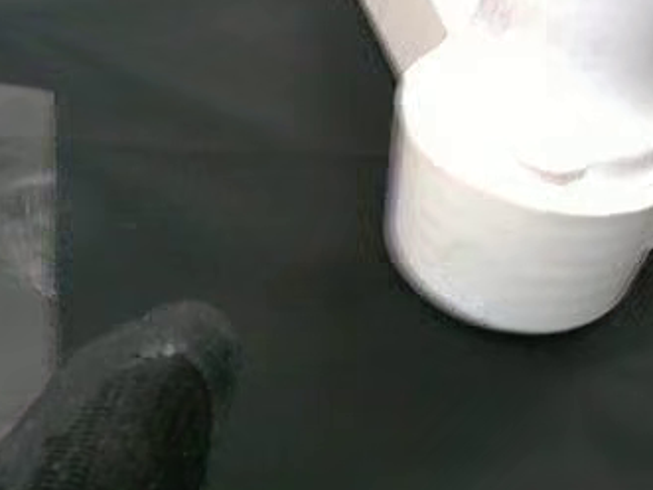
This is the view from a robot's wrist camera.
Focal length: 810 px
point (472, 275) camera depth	14.4 cm.
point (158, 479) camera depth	7.6 cm.
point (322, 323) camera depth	15.6 cm.
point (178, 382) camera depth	8.1 cm.
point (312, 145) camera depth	19.5 cm.
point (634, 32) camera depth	11.9 cm.
